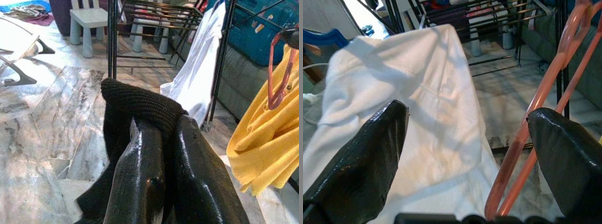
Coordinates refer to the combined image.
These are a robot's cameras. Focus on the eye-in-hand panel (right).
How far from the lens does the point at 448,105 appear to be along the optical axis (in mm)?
290

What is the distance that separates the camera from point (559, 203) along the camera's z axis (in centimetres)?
7.7

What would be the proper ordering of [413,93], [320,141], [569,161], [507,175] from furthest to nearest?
[413,93]
[320,141]
[507,175]
[569,161]

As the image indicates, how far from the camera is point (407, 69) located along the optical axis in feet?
0.720

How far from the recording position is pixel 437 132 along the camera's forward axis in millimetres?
285

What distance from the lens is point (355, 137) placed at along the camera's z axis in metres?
0.068

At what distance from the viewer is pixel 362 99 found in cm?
18.8

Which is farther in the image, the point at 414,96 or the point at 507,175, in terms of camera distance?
the point at 414,96

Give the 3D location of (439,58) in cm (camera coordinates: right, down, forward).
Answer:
(-1.9, -7.2, 26.6)

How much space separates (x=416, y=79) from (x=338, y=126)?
101 millimetres

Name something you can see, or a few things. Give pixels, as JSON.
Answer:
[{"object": "orange hanger", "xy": [539, 94]}]

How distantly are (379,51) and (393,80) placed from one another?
0.033 meters

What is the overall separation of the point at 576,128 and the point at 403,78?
0.183 meters

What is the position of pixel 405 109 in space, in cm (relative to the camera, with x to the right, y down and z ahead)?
(-2.4, 0.0, 9.5)

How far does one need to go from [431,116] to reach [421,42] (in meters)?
0.100

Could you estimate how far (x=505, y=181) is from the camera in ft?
0.433

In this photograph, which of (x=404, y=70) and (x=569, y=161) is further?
(x=404, y=70)

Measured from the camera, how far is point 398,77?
0.695 feet
